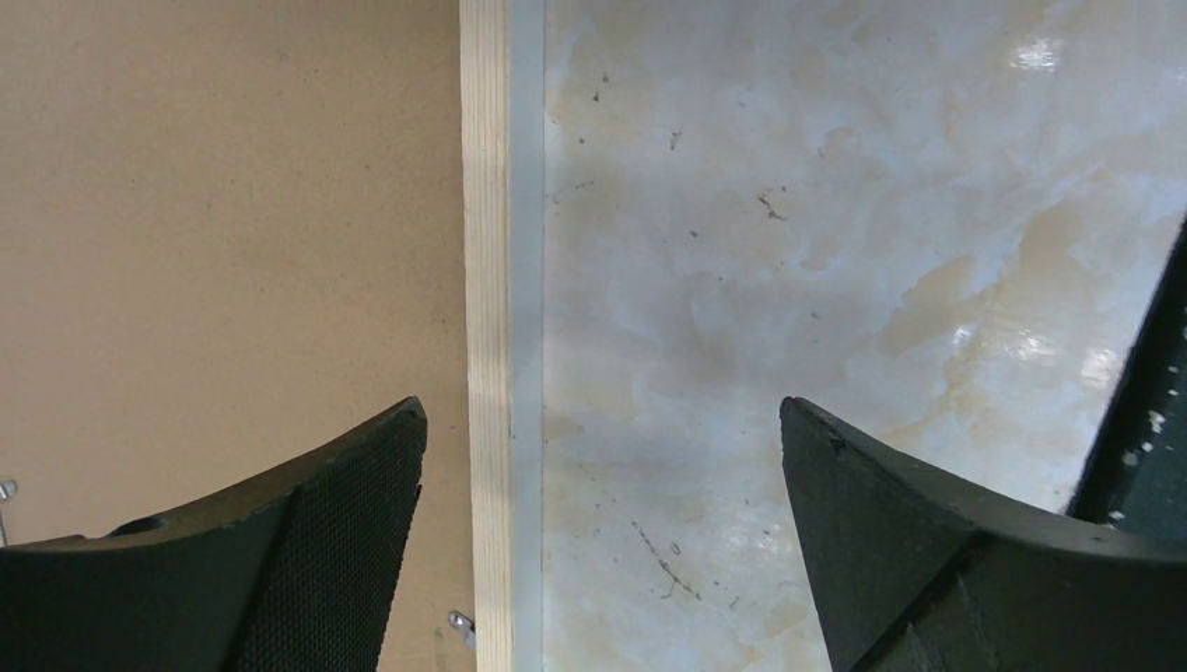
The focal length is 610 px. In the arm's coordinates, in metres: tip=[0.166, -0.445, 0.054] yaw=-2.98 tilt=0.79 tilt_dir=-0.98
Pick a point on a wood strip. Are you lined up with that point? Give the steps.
Wood strip: pixel (480, 224)
Where the gripper would land, going straight down: (650, 381)
Gap right in the image ~ -0.056 m
Gap up in the image ~ 0.047 m
Image right, in the arm's axes = (cos(yaw), sin(yaw)) = (cos(-2.98), sin(-2.98)) = (-0.987, -0.161)
Image up, in the arm's axes = (-sin(yaw), cos(yaw)) = (0.161, -0.987)
Move = gap right * image right + gap up * image up = -0.056 * (-0.987, -0.161) + 0.047 * (0.161, -0.987) = (0.063, -0.037) m
Target = tip + move = (0.166, -0.445) + (0.063, -0.037) = (0.229, -0.482) m
Length of the move = sqrt(0.063**2 + (-0.037)**2) = 0.073 m
Lined up (within 0.02 m)? 0.073 >= 0.02, so no
